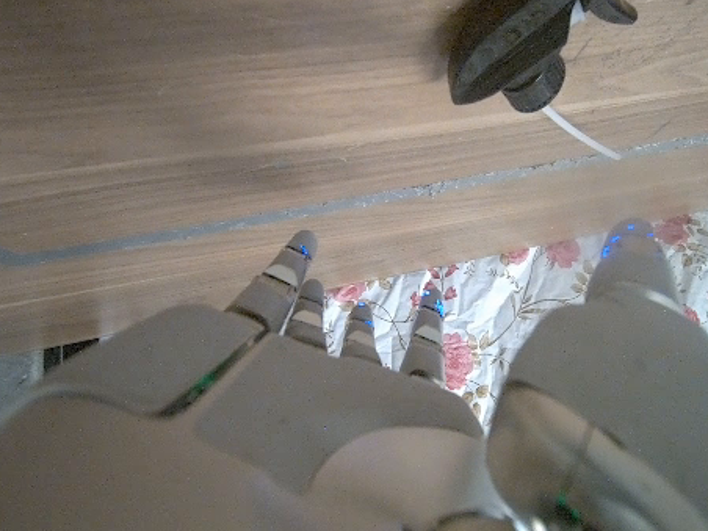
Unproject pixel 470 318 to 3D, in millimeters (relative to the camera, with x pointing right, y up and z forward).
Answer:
(185, -78, 526)

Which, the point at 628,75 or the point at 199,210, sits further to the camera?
the point at 199,210

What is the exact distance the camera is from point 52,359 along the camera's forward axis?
574mm

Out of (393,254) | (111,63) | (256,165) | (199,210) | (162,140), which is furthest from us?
(393,254)

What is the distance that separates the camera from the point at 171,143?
210 millimetres

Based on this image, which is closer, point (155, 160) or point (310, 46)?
point (310, 46)

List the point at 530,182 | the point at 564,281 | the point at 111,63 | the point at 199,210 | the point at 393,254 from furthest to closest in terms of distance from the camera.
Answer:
the point at 564,281 → the point at 393,254 → the point at 530,182 → the point at 199,210 → the point at 111,63

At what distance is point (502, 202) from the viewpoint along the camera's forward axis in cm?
36.0

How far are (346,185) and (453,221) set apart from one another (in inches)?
6.14

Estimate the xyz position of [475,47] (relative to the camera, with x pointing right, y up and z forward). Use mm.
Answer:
(55, 89, 151)

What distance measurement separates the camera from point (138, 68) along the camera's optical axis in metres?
0.166

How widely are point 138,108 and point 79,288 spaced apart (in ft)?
0.820

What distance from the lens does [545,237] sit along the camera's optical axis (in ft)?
1.670

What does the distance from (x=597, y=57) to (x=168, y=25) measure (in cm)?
21.9

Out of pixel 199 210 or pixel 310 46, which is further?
pixel 199 210

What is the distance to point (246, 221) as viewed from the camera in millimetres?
301

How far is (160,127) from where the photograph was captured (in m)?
0.198

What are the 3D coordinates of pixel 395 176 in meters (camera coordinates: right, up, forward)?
(0.034, 0.064, 0.275)

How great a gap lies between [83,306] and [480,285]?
49.5cm

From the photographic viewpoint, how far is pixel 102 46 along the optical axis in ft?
0.510

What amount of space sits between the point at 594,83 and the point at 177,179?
27.2 centimetres

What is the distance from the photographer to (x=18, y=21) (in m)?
0.145

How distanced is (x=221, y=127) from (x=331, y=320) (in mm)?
364
